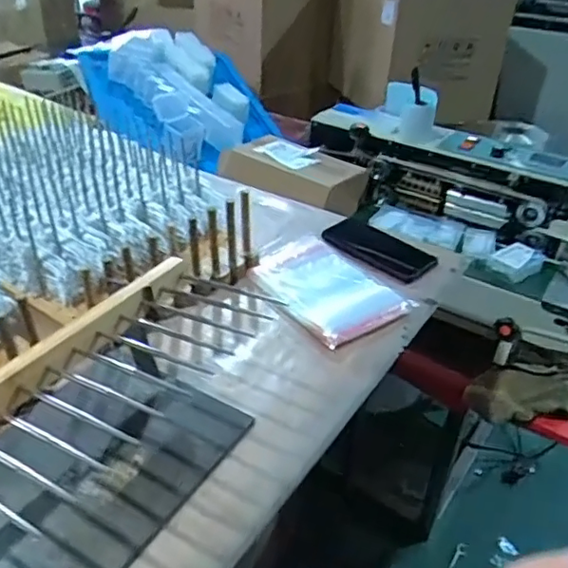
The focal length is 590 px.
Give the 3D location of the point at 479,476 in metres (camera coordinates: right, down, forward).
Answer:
(0.468, 0.461, 1.415)

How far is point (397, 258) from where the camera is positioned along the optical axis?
2.819ft

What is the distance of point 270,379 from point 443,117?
2347 millimetres

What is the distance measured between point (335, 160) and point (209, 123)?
378mm

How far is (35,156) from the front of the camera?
86.4 centimetres

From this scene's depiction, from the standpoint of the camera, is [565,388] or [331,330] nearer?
[331,330]

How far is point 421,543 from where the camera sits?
4.307 feet

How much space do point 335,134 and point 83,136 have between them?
1.714 feet

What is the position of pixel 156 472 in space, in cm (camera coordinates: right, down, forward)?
(-12.0, 17.8, 55.6)

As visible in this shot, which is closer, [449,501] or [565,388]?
[565,388]

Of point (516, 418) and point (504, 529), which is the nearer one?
point (516, 418)

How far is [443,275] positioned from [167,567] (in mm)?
530

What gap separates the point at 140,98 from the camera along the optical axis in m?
1.541

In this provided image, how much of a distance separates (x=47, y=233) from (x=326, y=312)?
359 mm

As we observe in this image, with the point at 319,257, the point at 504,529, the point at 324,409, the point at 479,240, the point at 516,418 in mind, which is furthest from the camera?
the point at 504,529

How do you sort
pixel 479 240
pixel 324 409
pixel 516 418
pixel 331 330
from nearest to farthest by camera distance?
pixel 324 409 < pixel 331 330 < pixel 516 418 < pixel 479 240

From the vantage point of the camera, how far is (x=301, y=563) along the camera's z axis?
125.9 centimetres

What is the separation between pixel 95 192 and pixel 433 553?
1.065m

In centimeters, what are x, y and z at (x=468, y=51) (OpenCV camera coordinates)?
(65.2, -82.0, 208.4)

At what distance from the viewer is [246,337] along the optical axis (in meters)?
0.735

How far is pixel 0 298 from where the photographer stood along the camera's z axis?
680 mm

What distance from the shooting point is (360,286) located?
79.9 cm

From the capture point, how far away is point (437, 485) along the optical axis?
1385mm
